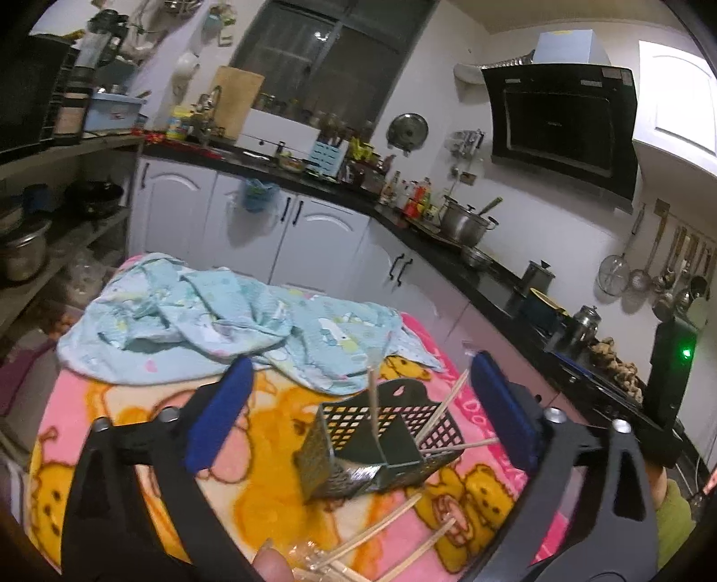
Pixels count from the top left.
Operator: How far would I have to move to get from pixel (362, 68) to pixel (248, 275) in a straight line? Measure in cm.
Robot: Roughly 166.2 centimeters in a straight line.
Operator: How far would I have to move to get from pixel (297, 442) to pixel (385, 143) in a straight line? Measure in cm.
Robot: Roughly 193.3 centimeters in a straight line.
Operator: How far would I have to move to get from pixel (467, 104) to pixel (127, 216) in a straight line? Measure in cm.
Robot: Roughly 236.5 centimeters in a straight line.
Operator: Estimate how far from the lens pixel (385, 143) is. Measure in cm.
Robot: Somewhere near 179.2 centimeters.
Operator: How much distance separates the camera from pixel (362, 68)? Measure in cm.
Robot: About 156.4 centimeters.
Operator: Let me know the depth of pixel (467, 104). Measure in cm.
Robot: 169.8 centimeters, roughly.
